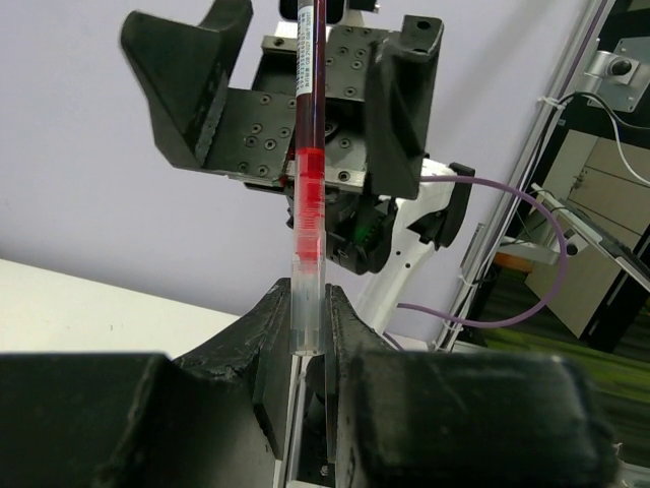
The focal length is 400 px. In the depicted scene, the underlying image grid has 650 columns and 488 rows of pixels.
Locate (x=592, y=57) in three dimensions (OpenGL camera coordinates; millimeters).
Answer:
(432, 307, -637)

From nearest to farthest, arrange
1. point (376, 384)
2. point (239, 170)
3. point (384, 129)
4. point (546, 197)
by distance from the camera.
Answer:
point (376, 384)
point (384, 129)
point (239, 170)
point (546, 197)

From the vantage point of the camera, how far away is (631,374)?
9.377 feet

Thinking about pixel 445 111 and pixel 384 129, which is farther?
pixel 445 111

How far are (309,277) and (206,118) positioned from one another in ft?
0.340

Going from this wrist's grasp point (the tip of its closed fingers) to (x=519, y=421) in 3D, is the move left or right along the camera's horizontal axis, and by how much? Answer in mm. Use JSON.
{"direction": "right", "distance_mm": 21}

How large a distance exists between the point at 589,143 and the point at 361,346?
13.820 ft

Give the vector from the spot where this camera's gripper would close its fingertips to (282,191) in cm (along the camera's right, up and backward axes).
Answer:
(-1.6, 4.6, -5.8)

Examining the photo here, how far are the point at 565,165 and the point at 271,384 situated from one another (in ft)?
13.720

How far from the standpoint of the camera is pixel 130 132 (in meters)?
0.726

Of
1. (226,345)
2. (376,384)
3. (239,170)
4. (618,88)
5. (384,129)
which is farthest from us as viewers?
(618,88)

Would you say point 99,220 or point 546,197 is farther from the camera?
point 546,197

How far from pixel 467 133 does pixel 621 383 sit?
9.519ft

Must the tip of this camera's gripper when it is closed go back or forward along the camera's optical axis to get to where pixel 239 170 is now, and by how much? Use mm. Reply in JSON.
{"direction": "forward", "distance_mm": 47}

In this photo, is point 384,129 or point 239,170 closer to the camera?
point 384,129

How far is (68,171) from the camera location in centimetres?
75.8

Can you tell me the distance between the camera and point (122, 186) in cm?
76.7

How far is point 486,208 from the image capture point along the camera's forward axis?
0.758 metres

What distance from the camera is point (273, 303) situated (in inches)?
4.61

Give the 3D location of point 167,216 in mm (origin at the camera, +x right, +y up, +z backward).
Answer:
(-313, 63, -788)

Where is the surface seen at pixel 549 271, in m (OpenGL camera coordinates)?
(1.992, -0.214, -3.508)

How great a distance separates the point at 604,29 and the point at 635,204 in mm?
2971

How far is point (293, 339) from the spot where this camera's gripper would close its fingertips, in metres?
0.027

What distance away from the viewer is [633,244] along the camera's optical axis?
2.918 metres

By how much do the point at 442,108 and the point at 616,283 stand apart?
3032mm

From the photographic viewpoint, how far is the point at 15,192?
2.551ft

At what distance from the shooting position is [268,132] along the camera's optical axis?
203mm
